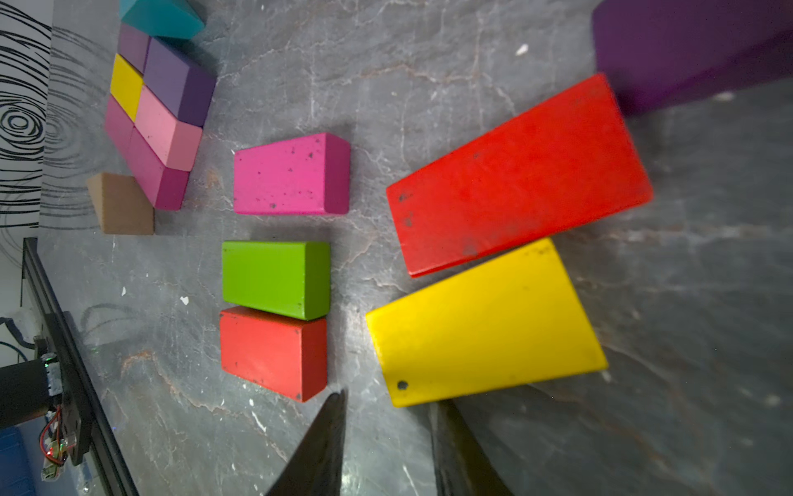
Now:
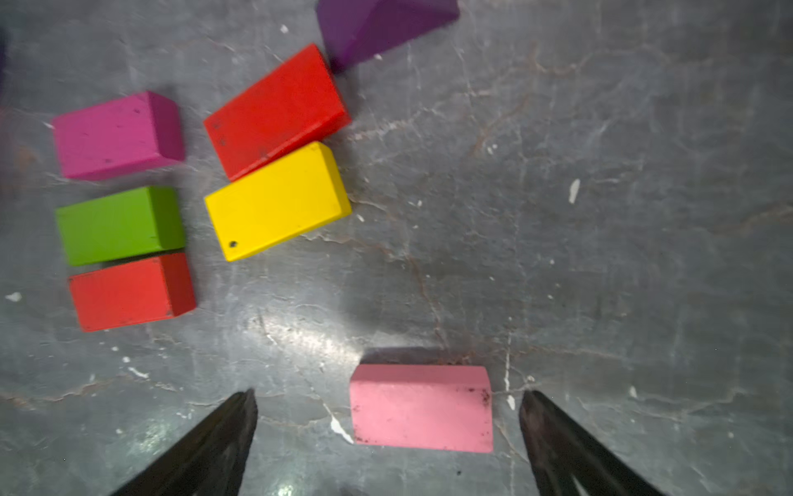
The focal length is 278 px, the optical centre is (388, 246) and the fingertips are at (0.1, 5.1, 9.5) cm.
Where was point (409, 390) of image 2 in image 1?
out of view
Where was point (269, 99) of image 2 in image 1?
[495, 167]
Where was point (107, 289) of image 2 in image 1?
[249, 338]
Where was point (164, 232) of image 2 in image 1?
[310, 301]
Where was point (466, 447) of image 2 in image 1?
out of view
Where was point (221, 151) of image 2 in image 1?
[404, 234]
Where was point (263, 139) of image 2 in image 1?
[473, 229]
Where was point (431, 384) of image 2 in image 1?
out of view
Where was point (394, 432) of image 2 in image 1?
out of view
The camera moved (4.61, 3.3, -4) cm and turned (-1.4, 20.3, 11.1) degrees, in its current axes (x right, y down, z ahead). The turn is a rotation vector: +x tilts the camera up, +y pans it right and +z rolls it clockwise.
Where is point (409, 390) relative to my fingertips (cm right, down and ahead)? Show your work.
In image 1: out of view, so can't triangulate
Estimated depth ≈ 11.8 cm
Right of the camera ≈ 0.9 cm
Down from the camera ≈ 5.7 cm
From the fingertips = (right, down, depth) − fingertips = (0.9, 5.7, 11.8) − (0.1, 5.1, 9.5) = (0.8, 0.6, 2.3) cm
Between the fingers? no
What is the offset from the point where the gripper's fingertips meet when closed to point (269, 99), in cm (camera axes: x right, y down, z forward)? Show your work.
In image 1: (495, 167)
Lens distortion: small
Without the rotation = (495, 167) rotated by (1.4, -20.3, -11.1) degrees = (376, 155)
Parallax in x = 376 − 269 = 107 px
Pixels from centre = 376 − 388 = -12 px
Depth = (focal length × move right − pixels from centre × move ahead) ÷ parallax = (278 × 4.61 − (-12) × (-4)) ÷ 107 = (1281.58 − 48) ÷ 107 = 1233.58 ÷ 107 = 11.5 cm
Right of the camera ≈ -4.9 cm
Down from the camera ≈ -5.7 cm
From the fingertips = (right, down, depth) − fingertips = (-4.9, -5.7, 11.5) − (0.1, 5.1, 9.5) = (-5.0, -10.8, 2.0) cm
Between the fingers? no
